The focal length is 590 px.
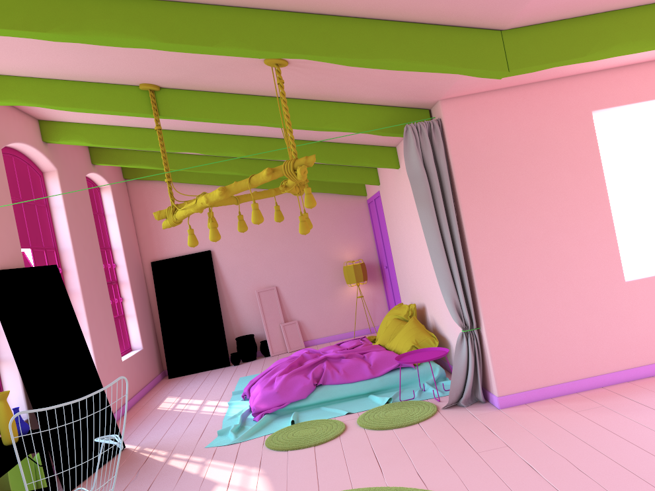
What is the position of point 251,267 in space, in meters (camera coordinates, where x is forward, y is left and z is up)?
(11.34, 1.47, -0.42)

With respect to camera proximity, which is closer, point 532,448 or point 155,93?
point 532,448

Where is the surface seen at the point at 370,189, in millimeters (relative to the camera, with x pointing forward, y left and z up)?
(10781, -789, 1032)

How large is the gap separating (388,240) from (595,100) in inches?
187

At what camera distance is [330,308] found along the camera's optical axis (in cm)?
1140

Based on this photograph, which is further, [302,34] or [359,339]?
[359,339]

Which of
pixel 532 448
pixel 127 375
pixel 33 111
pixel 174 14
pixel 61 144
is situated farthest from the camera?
pixel 127 375

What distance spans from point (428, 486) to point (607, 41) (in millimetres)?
3221

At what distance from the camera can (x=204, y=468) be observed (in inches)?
213

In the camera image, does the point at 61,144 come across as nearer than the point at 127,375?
Yes

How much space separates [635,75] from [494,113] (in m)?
1.41

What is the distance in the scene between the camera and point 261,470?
5055 millimetres

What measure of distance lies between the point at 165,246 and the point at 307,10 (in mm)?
8276

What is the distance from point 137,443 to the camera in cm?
673

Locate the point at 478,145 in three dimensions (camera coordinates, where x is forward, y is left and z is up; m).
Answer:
(5.48, -1.41, 0.94)

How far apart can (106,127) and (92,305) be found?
97.2 inches

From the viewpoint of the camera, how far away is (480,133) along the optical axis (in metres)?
5.48

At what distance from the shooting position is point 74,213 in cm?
816

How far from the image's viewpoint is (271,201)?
11.4 meters

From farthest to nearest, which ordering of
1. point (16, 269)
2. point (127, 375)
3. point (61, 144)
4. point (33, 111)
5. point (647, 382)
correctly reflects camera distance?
point (127, 375) → point (61, 144) → point (33, 111) → point (16, 269) → point (647, 382)

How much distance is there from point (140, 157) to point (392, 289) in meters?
4.84

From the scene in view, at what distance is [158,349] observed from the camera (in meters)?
11.2

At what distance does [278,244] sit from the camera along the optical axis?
11366mm
